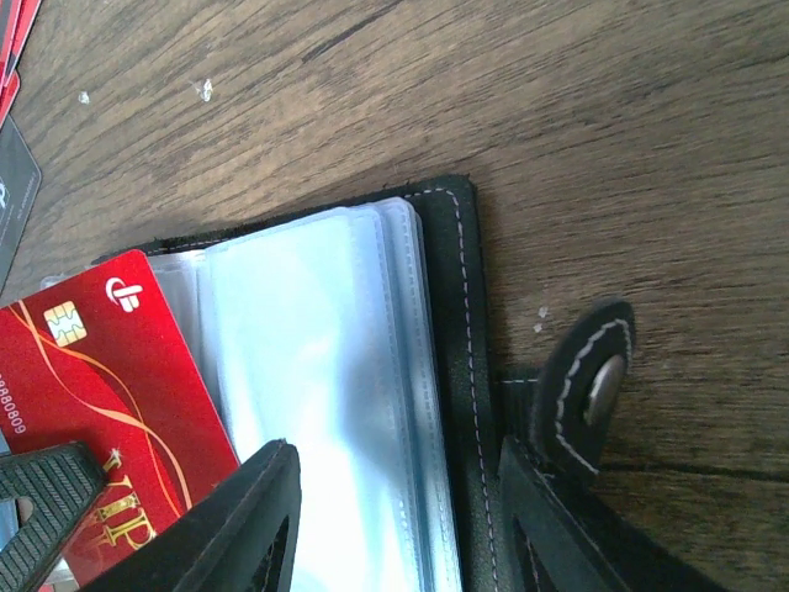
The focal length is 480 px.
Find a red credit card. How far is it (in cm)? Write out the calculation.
Location: (100, 373)
Edge pixels: (34, 449), (199, 374)
Apparent span = √((199 - 34)² + (449 - 374)²) = 181 px
True span ≈ 4.9 cm
Distance = focal length · true span / apparent span = 480 · 4.9 / 181 = 13.0 cm
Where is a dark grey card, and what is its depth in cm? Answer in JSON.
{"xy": [20, 173], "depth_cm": 21.7}
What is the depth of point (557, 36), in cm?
8.9
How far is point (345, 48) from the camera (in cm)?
11.6
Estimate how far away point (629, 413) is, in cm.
8.6
